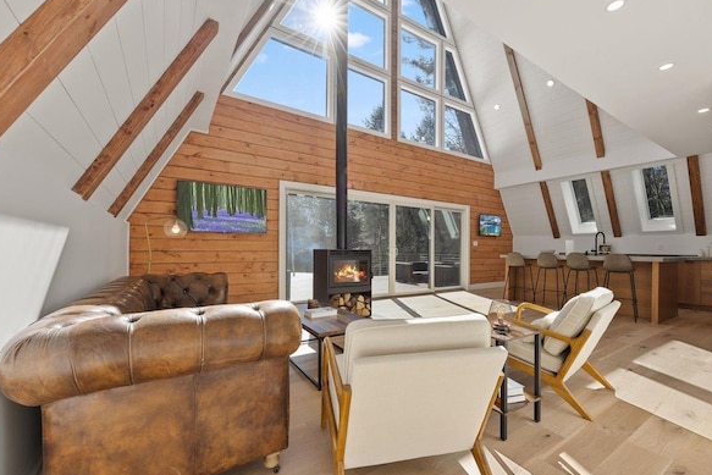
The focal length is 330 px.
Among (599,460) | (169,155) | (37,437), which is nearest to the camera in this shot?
(37,437)

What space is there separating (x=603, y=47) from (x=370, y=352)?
120 inches

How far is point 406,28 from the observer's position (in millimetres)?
6746

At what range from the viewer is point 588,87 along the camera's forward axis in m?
3.27

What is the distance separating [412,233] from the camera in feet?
22.1

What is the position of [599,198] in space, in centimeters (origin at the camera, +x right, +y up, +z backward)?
(506, 80, -680)

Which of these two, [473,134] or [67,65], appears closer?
[67,65]

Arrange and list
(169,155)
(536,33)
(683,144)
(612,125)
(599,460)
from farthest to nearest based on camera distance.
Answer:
(612,125) → (683,144) → (169,155) → (536,33) → (599,460)

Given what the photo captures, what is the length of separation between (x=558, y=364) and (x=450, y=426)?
1256 mm

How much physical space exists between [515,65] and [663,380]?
5847mm

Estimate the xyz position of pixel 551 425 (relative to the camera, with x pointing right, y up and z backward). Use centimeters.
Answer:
(123, -119, -202)

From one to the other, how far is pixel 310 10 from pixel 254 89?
1577mm

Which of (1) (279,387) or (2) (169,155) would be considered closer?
(1) (279,387)

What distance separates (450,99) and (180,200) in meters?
5.98

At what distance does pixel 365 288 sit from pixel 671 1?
409 centimetres

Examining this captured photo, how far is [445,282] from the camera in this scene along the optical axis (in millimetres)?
7251

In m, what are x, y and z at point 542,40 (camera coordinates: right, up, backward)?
(1.45, 1.52, -2.56)

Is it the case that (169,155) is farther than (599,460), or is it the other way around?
(169,155)

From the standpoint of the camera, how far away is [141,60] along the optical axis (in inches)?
72.4

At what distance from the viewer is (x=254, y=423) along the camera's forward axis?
4.74ft

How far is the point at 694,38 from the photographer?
251cm

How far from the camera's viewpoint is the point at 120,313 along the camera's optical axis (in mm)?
1628

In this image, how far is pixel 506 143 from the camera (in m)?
7.52
